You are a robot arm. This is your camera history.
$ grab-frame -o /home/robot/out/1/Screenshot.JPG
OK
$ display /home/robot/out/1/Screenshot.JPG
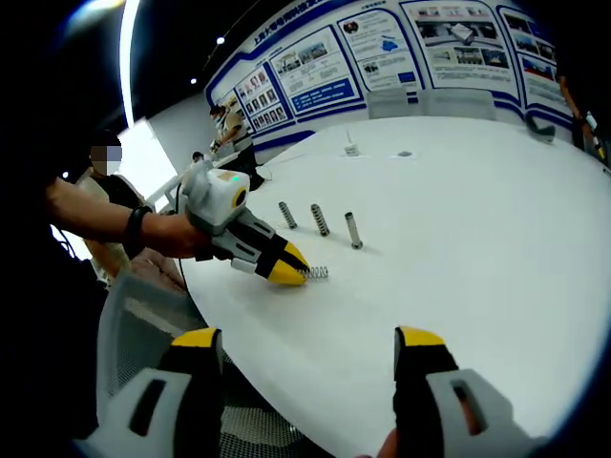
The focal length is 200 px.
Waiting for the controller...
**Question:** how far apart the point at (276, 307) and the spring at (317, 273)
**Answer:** Approximately 0.073 m.

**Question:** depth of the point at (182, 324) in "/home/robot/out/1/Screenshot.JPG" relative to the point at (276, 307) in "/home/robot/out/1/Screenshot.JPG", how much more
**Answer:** About 0.043 m further away.

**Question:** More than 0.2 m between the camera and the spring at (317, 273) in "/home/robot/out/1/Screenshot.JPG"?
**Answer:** yes

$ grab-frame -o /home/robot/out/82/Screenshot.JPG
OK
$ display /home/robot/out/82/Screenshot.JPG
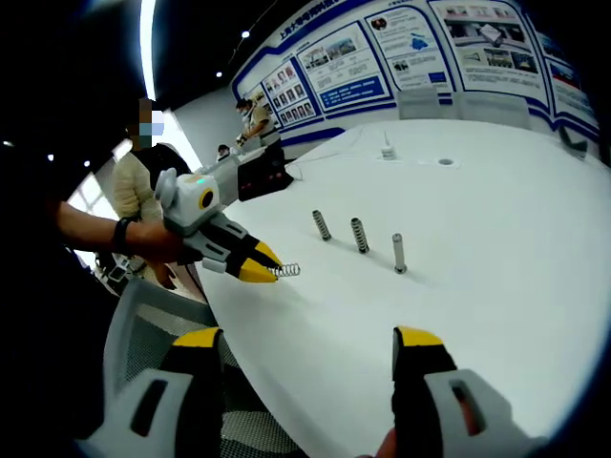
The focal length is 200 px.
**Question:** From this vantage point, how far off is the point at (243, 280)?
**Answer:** That's 0.237 m.

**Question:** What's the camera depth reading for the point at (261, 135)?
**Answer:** 2.322 m.

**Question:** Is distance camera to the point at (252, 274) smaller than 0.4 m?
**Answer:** yes

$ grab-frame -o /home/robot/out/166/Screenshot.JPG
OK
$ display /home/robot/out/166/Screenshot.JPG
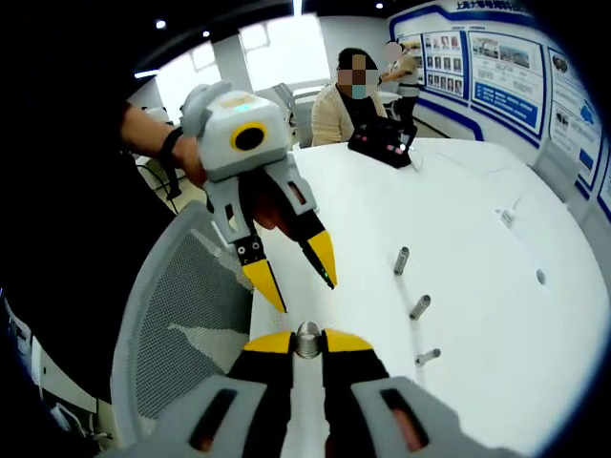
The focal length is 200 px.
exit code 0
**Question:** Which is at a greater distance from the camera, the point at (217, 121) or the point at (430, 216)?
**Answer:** I'd go with the point at (430, 216).

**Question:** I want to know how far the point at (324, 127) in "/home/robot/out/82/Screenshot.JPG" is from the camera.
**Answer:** Roughly 2.769 m from the viewpoint.

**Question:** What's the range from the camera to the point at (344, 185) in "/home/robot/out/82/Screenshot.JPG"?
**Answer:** 0.493 m.

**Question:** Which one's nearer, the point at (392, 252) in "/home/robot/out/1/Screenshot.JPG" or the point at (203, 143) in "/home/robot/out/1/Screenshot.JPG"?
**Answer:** The point at (392, 252) in "/home/robot/out/1/Screenshot.JPG".

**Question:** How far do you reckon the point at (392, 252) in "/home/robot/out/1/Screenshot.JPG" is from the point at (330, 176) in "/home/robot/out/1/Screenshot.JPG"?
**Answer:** The distance is about 0.328 m.

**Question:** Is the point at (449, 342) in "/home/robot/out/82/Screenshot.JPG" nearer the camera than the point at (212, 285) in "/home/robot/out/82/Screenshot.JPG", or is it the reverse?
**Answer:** I'd say the point at (449, 342) in "/home/robot/out/82/Screenshot.JPG".

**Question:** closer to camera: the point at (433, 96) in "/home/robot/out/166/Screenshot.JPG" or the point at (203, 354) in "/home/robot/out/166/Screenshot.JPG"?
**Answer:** The point at (203, 354) in "/home/robot/out/166/Screenshot.JPG" sits closer.

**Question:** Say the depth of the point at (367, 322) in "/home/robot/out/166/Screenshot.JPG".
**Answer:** About 0.256 m.

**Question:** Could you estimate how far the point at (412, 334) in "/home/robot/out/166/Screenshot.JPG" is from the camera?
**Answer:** Around 0.228 m.

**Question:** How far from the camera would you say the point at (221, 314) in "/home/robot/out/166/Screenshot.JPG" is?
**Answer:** I'd say 0.295 m.

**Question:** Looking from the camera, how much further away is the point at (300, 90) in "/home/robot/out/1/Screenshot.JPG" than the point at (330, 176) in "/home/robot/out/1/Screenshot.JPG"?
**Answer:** Close to 1.704 m.

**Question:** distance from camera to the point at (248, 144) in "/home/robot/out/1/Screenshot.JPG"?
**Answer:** 2.387 m or so.

